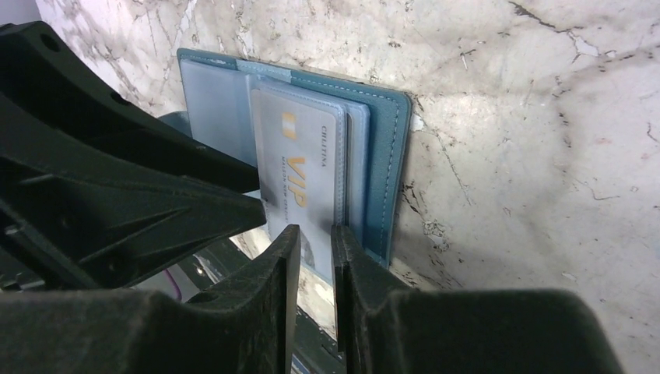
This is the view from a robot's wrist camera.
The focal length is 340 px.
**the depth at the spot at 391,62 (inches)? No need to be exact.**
Roughly 5in from the viewpoint.

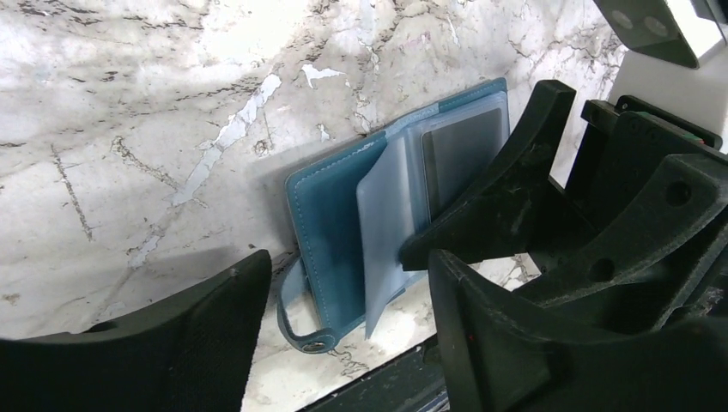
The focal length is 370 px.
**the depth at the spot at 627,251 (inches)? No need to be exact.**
Roughly 5in from the viewpoint.

